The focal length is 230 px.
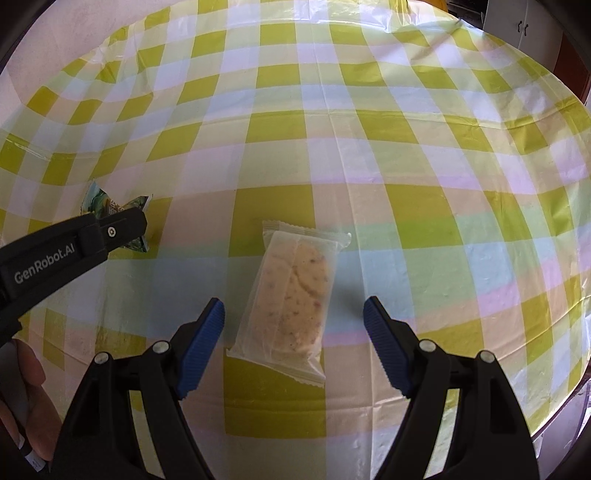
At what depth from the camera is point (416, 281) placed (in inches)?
5.03

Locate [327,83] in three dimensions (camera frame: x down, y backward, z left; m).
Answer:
(-0.198, -0.231, -0.041)

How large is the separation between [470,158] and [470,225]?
0.09 m

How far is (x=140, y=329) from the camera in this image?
0.12m

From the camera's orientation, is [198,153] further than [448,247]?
Yes

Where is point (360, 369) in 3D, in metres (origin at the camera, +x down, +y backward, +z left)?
(0.069, -0.107, -0.036)

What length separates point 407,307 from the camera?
0.397 feet

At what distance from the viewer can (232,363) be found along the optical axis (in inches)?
4.41

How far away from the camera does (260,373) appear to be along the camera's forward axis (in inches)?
4.31

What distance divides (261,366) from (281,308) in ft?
0.12

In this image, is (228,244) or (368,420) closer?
(368,420)

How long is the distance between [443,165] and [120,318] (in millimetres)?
298

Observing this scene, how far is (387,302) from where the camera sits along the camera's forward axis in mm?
123

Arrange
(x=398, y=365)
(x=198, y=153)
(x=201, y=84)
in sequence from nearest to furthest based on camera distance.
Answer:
(x=398, y=365) → (x=198, y=153) → (x=201, y=84)

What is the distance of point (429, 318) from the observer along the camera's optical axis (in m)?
0.12

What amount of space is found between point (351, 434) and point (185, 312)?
122 mm

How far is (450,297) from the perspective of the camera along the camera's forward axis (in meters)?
0.12
